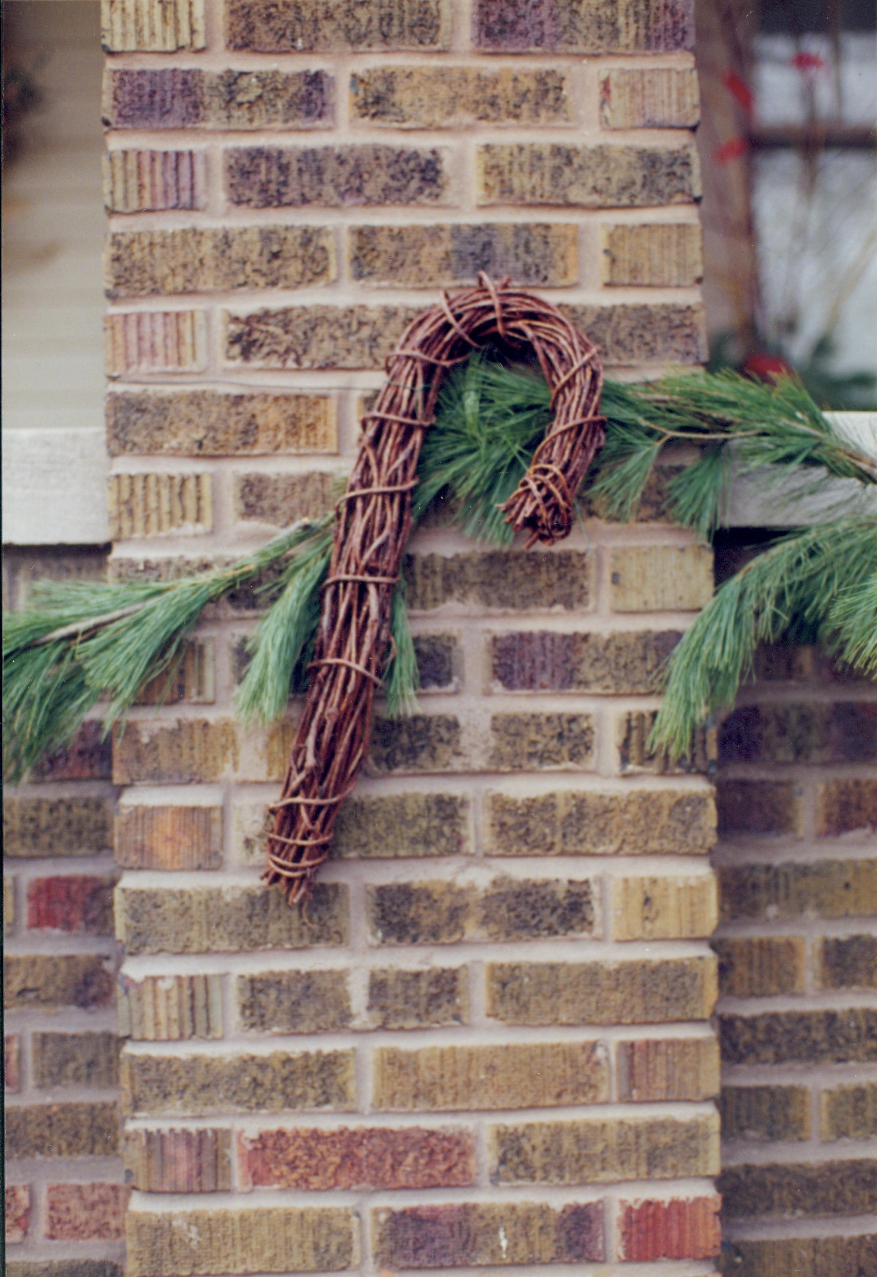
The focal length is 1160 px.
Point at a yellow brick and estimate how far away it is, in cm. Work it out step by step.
Position in the image: (664, 907)
Edges: (612, 909), (717, 906)
Span in pixels = √((717 − 612)² + (909 − 906)²) = 105 px
Actual span ≈ 9.2 cm
Distance = focal length × actual span ÷ span in pixels = 1160 × 9.2 ÷ 105 = 101.6 cm
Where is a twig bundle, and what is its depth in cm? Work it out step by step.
Position in the image: (392, 522)
Edges: (264, 875), (530, 298)
Span in pixels = √((530 − 264)² + (875 − 298)²) = 635 px
Actual span ≈ 52.2 cm
Distance = focal length × actual span ÷ span in pixels = 1160 × 52.2 ÷ 635 = 95.4 cm
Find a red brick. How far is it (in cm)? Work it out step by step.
Position in the image: (359, 1157)
Edges: (239, 1157), (474, 1157)
Span in pixels = 474 − 239 = 235 px
Actual span ≈ 20.1 cm
Distance = focal length × actual span ÷ span in pixels = 1160 × 20.1 ÷ 235 = 99.2 cm
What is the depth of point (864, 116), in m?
1.336
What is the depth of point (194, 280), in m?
0.995
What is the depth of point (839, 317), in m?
1.305
